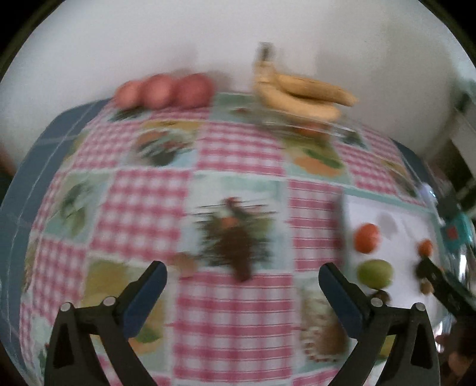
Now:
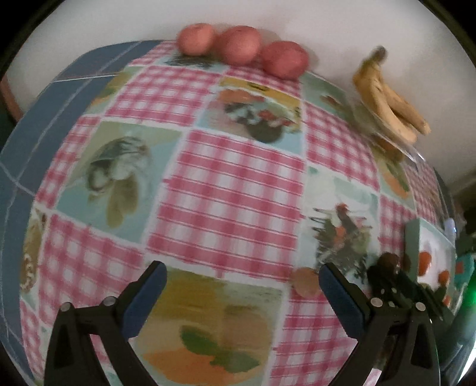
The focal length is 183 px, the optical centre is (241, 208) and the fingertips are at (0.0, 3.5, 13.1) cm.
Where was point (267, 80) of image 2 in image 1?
[180, 113]
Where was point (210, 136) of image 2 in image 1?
[128, 171]
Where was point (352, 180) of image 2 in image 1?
[246, 175]
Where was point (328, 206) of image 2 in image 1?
[215, 202]
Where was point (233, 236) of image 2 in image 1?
[135, 235]
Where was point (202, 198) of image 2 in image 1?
[120, 213]
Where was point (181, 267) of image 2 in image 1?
[105, 257]
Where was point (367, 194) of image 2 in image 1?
[266, 182]
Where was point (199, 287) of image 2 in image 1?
[114, 269]
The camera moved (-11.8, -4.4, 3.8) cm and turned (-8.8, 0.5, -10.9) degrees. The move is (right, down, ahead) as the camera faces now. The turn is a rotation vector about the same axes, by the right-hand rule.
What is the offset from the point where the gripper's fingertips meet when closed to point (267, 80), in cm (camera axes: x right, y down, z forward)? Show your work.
Match in image 1: (180, 113)
Lens distortion: too large to triangulate
Depth by eye ≈ 22.8 cm
Right of the camera ≈ 4.1 cm
Down from the camera ≈ -19.8 cm
Offset = (right, down, depth) − fingertips = (4.1, -19.8, 22.8) − (0.0, 3.5, 13.1) = (4.1, -23.3, 9.7) cm
If I closed now, would that point be between the fingertips? no
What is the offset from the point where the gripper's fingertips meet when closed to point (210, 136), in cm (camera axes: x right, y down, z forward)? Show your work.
Match in image 1: (128, 171)
Lens distortion: too large to triangulate
Depth by eye ≈ 16.8 cm
Right of the camera ≈ -3.0 cm
Down from the camera ≈ -7.1 cm
Offset = (right, down, depth) − fingertips = (-3.0, -7.1, 16.8) − (0.0, 3.5, 13.1) = (-3.0, -10.6, 3.7) cm
If I closed now, would that point be between the fingertips? no
